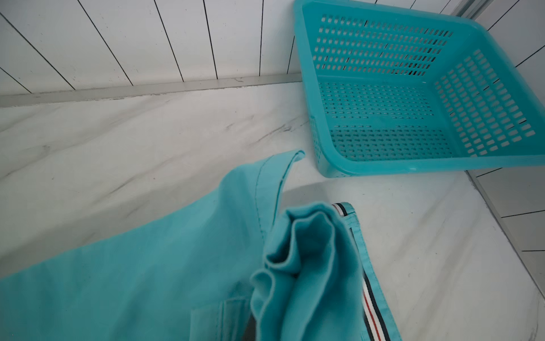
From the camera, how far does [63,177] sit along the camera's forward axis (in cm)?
22.8

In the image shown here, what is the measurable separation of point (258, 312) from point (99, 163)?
28.4cm

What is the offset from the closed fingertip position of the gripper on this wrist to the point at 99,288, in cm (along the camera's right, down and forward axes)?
(-18.3, 5.9, 9.7)

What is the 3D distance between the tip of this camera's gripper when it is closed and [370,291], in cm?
19.1

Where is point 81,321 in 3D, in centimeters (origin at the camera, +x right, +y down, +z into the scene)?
(-18.9, 13.3, 18.1)

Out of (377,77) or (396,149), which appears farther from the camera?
(377,77)

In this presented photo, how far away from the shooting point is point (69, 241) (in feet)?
0.68

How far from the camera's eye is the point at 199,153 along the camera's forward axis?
0.878 feet

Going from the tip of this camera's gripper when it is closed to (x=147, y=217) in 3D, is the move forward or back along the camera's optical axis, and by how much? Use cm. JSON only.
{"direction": "forward", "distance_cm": 13.2}

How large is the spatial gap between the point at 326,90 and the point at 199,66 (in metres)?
0.22

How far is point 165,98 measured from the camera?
0.29 m

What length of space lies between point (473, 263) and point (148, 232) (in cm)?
43.7

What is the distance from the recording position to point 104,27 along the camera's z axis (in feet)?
0.78

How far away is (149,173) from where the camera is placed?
0.25m

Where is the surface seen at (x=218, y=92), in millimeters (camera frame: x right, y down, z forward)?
(-102, -120, 312)

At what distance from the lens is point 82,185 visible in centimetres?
22.8

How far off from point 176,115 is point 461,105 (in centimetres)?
48.7

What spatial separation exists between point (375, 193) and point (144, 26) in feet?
1.26

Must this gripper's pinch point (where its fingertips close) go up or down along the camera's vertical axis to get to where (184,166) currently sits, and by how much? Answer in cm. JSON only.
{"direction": "up", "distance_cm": 5.6}

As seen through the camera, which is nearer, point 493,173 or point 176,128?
point 176,128

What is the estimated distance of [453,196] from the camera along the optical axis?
1.029ft

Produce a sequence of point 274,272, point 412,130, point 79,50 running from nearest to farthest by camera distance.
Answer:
point 274,272, point 79,50, point 412,130

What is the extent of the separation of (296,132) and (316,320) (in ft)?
0.86

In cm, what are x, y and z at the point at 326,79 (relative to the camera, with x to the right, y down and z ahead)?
(8.5, -15.9, 35.6)

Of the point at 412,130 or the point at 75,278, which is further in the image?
the point at 412,130

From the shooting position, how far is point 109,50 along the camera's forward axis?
26.1 centimetres

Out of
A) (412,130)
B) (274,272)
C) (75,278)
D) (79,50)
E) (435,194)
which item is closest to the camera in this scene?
(274,272)
